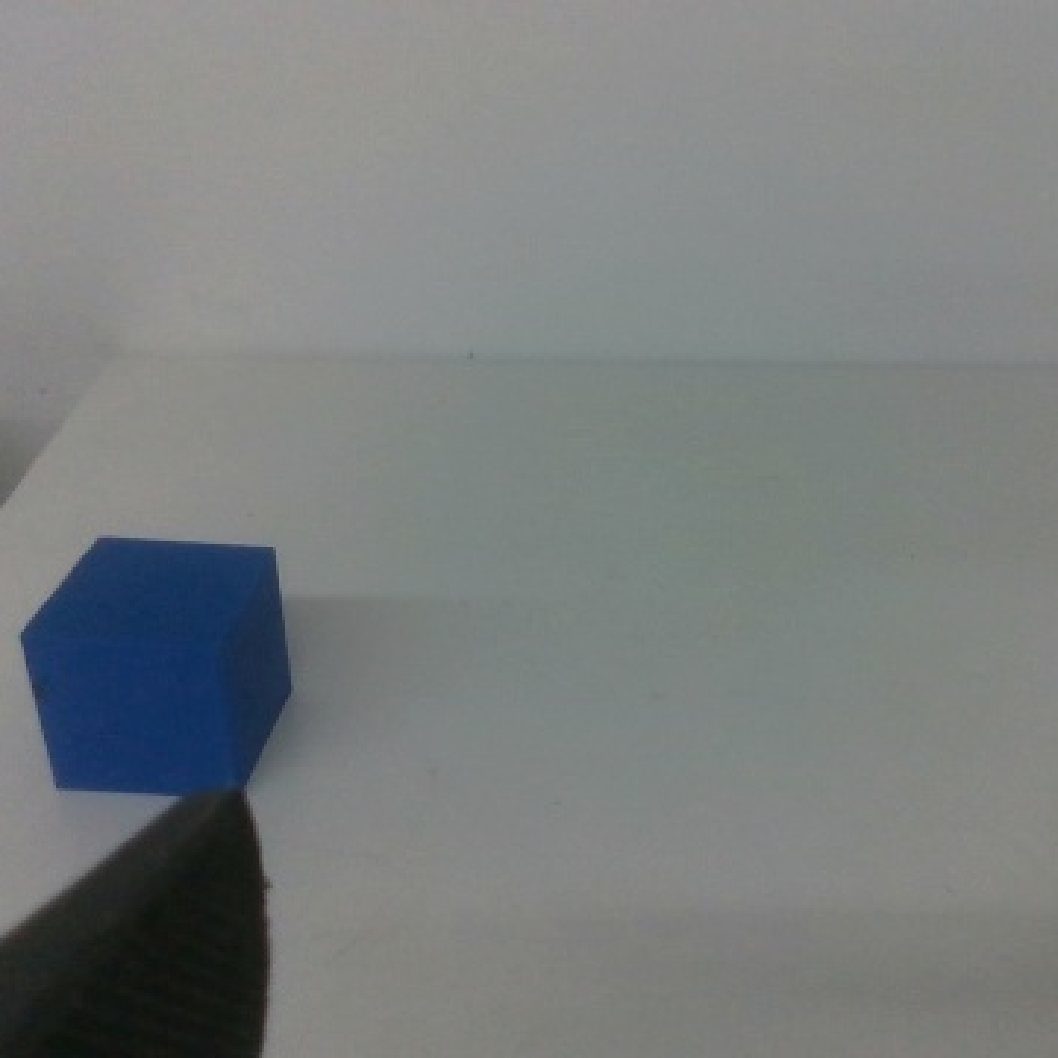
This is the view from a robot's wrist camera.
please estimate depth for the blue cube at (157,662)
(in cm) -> Around 34.3 cm.
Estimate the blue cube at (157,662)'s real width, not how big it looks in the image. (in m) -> Around 0.074 m across.
